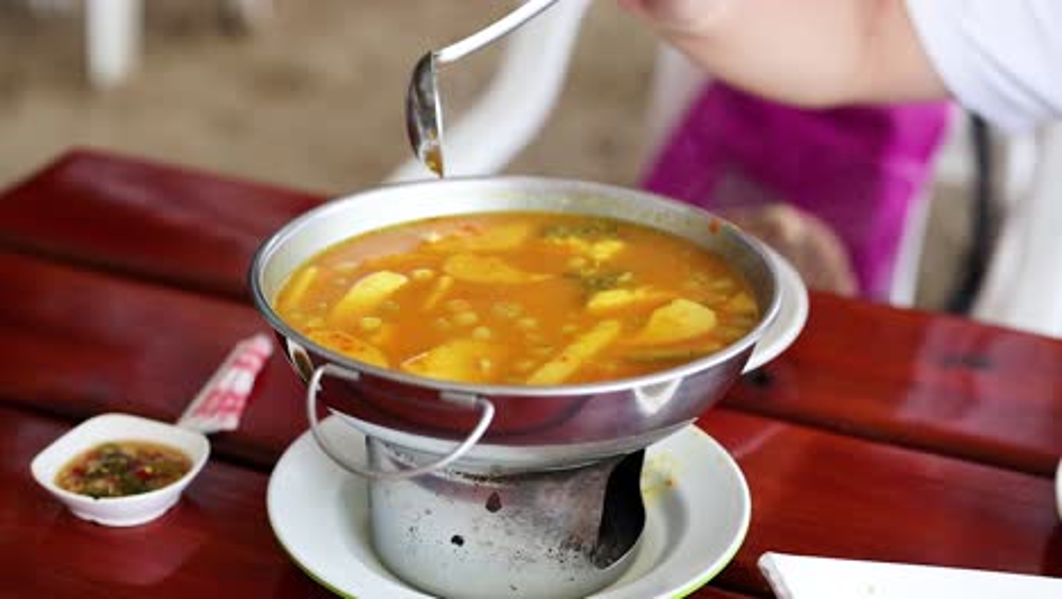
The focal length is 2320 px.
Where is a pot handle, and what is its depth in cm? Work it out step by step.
Location: (398, 473)
Opposite edges: (307, 418), (482, 436)
Size in the image = √((482 - 307)² + (436 - 418)²) = 176 px
Real size ≈ 7.3 cm
Depth = focal length · real size / size in the image = 2320 · 7.3 / 176 = 96.2 cm
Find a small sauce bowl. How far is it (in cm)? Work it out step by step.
Location: (116, 434)
Opposite edges: (35, 475), (207, 457)
Size in the image = √((207 - 35)² + (475 - 457)²) = 173 px
Real size ≈ 8.6 cm
Depth = focal length · real size / size in the image = 2320 · 8.6 / 173 = 115.3 cm
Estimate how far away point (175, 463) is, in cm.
115.2
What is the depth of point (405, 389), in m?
0.970
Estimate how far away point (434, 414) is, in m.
0.976
